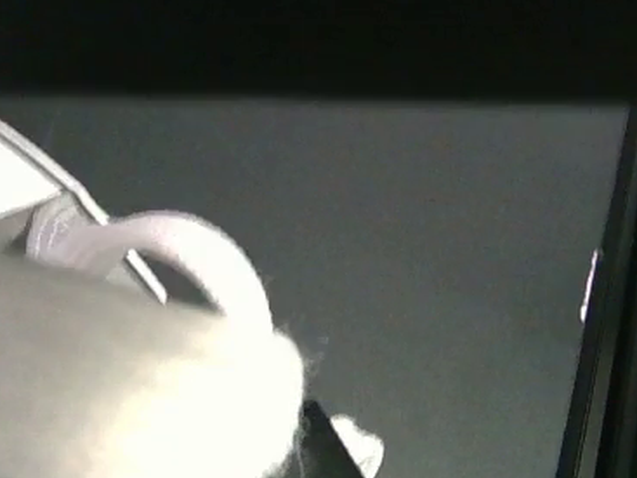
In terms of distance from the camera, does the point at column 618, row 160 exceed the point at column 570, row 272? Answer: yes
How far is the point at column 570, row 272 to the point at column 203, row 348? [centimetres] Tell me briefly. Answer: Around 26.7 cm.
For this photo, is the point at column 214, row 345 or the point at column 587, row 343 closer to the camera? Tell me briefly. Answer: Closer: the point at column 214, row 345
